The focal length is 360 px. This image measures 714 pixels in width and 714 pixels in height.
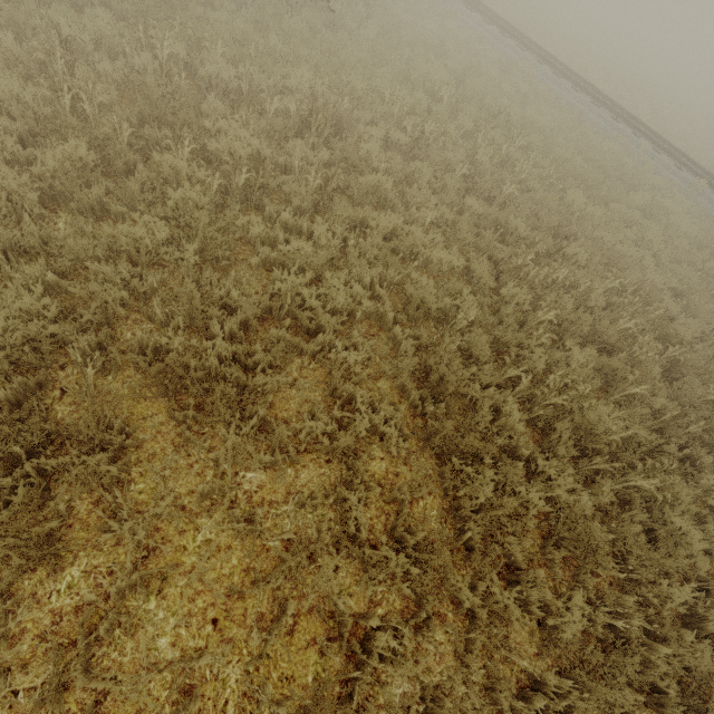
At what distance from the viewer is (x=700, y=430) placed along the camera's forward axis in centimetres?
561

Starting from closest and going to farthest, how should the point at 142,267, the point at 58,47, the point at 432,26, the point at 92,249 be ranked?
the point at 92,249
the point at 142,267
the point at 58,47
the point at 432,26

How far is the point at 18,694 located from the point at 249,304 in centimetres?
347

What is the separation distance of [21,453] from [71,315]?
162 centimetres

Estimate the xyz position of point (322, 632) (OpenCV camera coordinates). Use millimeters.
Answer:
(-295, 2383, 3094)

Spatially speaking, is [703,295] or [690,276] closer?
[703,295]

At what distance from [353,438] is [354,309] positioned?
2.01 m

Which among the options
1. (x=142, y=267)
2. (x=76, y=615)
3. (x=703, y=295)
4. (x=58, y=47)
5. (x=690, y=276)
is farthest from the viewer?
(x=690, y=276)

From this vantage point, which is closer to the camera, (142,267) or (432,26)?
(142,267)

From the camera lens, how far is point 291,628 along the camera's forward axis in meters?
3.03

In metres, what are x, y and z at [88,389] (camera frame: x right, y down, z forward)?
(-2.31, 0.28, 3.07)

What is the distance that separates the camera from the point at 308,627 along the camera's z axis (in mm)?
3074

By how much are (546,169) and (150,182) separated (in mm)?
9079

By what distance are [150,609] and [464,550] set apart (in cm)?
301

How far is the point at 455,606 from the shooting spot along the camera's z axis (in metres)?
3.57

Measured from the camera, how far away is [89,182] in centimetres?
454

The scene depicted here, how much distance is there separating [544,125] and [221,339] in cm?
1378

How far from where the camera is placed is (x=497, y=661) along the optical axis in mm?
3445

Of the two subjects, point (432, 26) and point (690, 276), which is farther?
point (432, 26)

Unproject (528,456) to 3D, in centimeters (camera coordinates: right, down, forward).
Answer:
(228, 133, 476)

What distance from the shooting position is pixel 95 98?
4.75 metres

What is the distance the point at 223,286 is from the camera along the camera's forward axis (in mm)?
4312

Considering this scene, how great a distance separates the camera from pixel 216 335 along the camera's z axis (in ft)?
13.1
